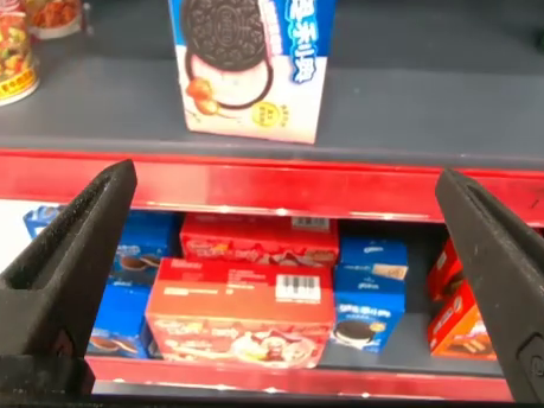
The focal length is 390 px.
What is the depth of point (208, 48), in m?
0.25
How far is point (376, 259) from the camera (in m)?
0.56
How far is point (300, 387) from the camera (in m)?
0.60
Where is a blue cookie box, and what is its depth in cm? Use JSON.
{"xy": [369, 294], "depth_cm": 53.4}
